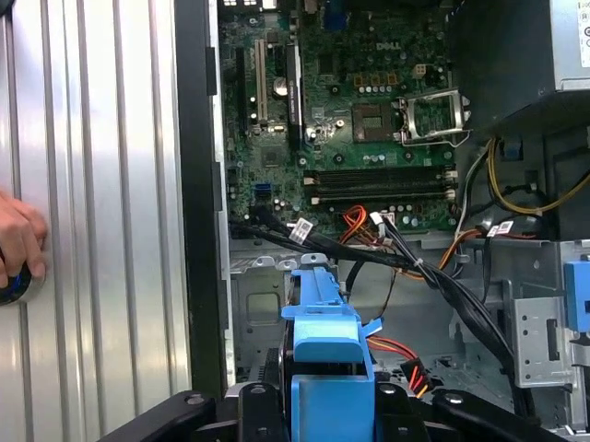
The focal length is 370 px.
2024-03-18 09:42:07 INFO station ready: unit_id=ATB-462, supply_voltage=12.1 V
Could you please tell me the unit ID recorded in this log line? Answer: The unit ID is ATB-462.
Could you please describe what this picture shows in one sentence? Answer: The picture looks down into an open desktop computer with a green circuit board, bundled cables and bright blue plastic parts, while a person's hand rests on a ridged metallic surface at the left.
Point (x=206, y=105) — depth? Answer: That's 232 mm.
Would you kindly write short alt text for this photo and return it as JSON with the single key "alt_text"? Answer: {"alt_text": "Overhead view of an opened computer case with a green motherboard, dark cables and a blue plastic part in the foreground"}
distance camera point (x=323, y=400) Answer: The depth is 103 mm.
